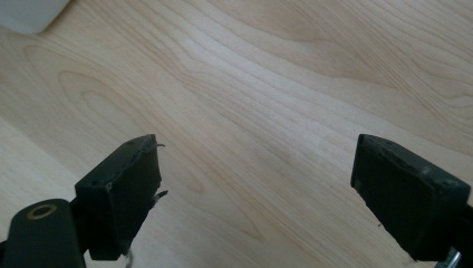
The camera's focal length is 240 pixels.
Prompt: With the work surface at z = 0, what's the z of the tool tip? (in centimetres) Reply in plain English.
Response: I'd estimate 4.8 cm.

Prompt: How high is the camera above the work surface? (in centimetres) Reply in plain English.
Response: The camera is at 16.1 cm.

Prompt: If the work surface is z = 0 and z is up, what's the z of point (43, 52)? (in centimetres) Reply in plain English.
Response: Its height is 0.0 cm.

